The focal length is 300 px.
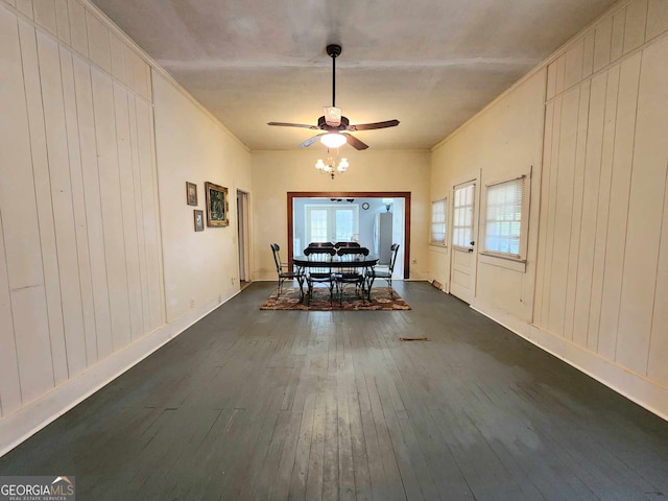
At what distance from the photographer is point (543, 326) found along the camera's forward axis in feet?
9.69

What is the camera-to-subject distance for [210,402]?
204 cm

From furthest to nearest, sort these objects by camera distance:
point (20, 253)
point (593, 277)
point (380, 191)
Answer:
1. point (380, 191)
2. point (593, 277)
3. point (20, 253)

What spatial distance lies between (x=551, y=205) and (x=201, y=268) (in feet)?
13.5

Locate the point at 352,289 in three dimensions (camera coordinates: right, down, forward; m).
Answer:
(0.34, 0.73, 5.54)

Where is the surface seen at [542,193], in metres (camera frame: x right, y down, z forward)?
(2.09, -0.57, 2.98)

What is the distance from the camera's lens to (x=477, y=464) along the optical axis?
59.1 inches

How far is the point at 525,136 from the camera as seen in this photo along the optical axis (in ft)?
10.6

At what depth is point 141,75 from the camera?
276cm

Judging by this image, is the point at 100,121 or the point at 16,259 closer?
the point at 16,259

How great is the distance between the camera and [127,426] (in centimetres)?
178

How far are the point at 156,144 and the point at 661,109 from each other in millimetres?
4021

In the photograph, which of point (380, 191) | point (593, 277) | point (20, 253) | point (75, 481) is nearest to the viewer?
point (75, 481)

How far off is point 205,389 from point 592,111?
12.2ft

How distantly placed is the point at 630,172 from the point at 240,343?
353 centimetres

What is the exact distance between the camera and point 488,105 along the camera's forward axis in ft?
13.1

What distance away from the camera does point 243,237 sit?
628 cm

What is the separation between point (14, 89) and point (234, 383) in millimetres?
2259

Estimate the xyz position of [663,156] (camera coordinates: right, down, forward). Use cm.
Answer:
(208, -60, 187)

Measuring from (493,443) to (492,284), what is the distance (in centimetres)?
262

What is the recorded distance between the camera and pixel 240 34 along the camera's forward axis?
2516 mm

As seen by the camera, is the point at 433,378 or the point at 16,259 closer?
the point at 16,259
